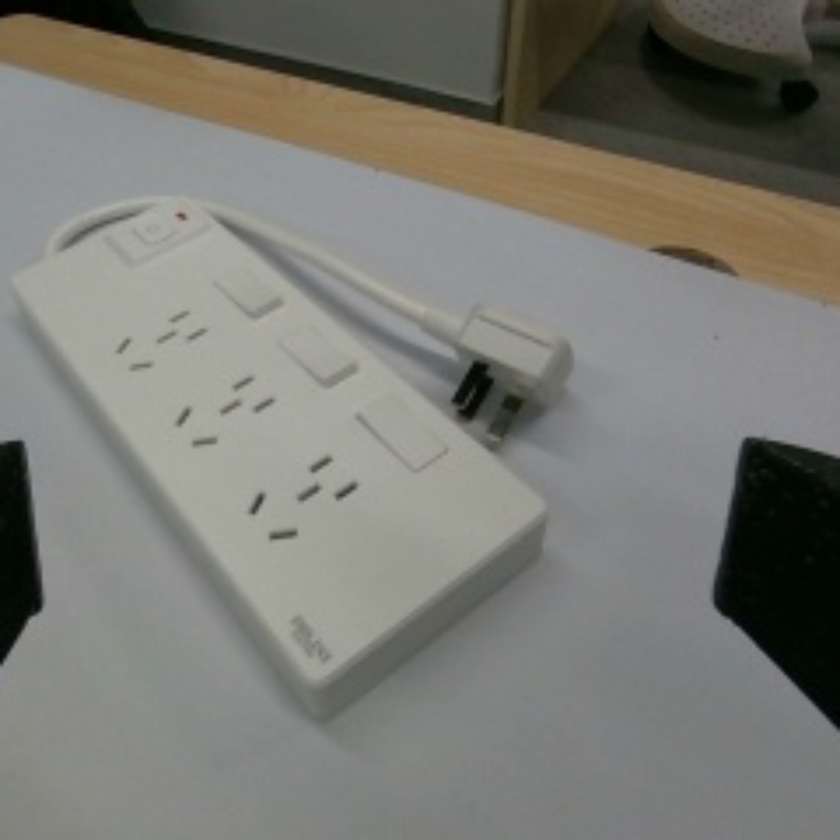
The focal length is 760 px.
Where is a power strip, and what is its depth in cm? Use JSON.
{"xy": [355, 516], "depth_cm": 21.9}
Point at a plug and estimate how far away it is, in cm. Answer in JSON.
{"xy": [519, 355], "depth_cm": 24.4}
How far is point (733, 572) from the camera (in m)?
0.094
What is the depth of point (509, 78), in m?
1.442
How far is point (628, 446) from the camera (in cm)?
25.6
